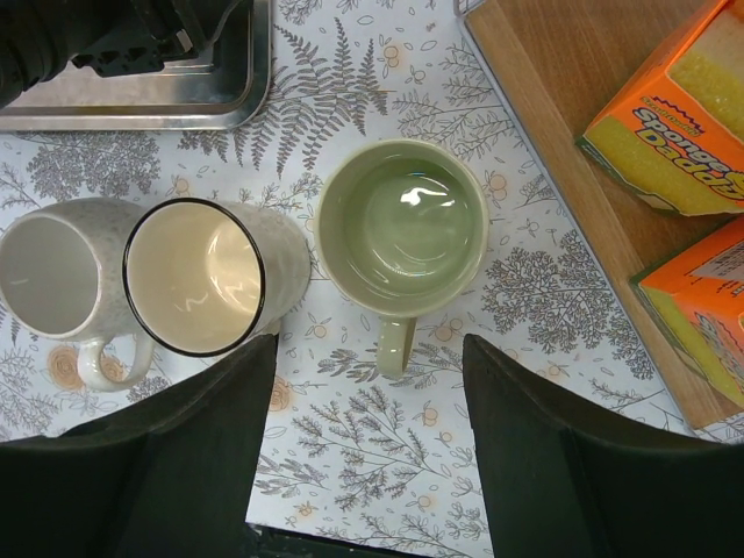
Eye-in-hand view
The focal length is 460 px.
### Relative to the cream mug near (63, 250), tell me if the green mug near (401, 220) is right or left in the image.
right

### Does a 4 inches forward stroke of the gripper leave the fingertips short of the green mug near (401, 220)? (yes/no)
yes

